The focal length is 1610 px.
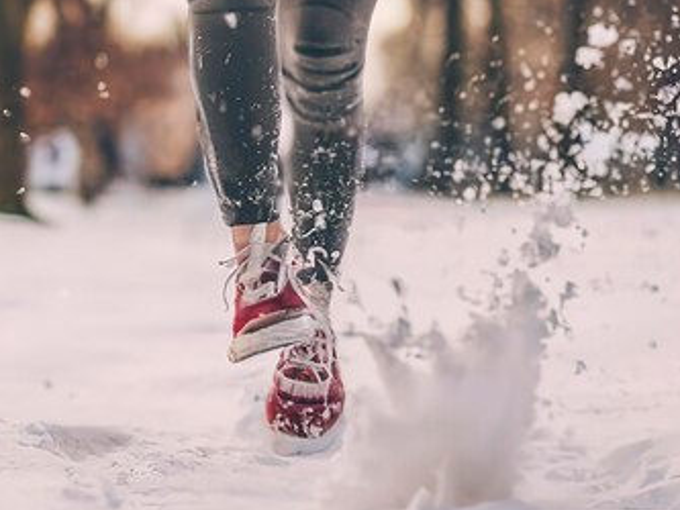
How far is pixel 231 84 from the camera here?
225 cm

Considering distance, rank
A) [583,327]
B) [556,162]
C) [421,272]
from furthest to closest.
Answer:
[421,272]
[583,327]
[556,162]

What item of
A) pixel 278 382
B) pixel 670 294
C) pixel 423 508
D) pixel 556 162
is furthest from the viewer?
pixel 670 294

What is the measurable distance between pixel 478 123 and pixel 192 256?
5.03 metres

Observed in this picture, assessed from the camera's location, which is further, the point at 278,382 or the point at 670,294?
the point at 670,294

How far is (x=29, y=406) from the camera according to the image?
276 cm

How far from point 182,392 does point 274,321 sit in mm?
973

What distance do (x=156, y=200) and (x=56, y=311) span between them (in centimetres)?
1821

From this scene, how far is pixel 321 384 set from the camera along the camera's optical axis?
2.27m

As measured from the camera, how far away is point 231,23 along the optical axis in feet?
7.33

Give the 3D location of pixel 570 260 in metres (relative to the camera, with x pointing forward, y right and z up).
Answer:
(6.25, 0.89, -0.02)

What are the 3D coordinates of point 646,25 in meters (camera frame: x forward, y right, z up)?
(3.02, 0.57, 0.42)

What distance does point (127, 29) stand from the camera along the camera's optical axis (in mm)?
29608

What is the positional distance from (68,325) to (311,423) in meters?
2.32

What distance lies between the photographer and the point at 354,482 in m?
1.74

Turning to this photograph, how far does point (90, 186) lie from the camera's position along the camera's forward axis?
2067 cm

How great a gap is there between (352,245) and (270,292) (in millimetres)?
1054

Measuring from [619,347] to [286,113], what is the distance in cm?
163

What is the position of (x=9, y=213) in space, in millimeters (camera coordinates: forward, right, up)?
(12616, -2606, 331)

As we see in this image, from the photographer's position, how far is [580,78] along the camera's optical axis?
366cm

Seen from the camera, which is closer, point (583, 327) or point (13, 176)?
point (583, 327)

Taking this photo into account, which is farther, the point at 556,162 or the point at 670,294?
the point at 670,294

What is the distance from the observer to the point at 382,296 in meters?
5.39
